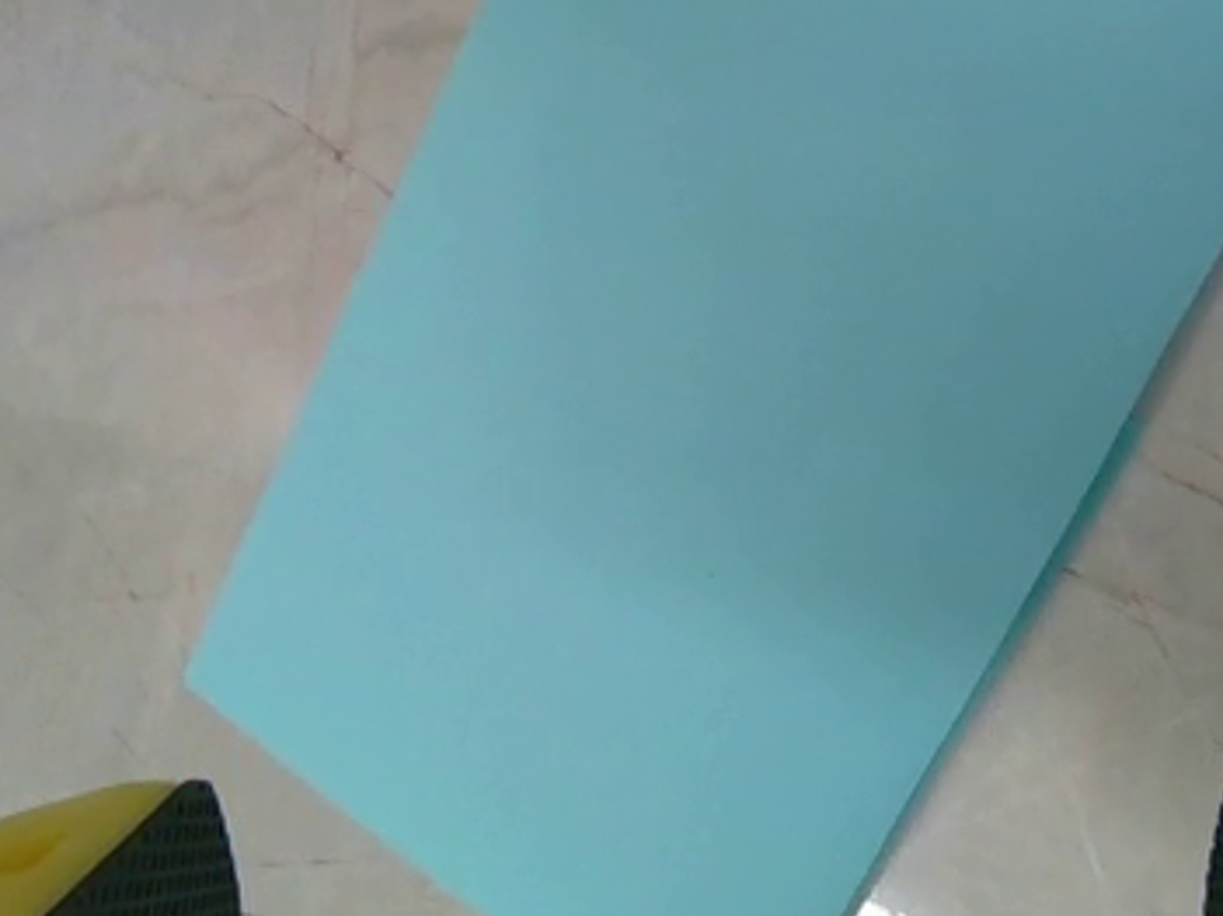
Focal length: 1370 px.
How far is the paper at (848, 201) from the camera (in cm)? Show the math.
Physical size ~ 10.1 cm
Edges: (487, 1), (1151, 370)
Apparent size = sqrt((1151 - 487)**2 + (370 - 1)**2) = 760 px
Depth = focal length * physical size / apparent size = 1370 * 10.1 / 760 = 18.2 cm
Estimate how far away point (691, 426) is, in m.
0.19
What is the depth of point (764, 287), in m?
0.18
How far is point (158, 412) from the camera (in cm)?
24.3
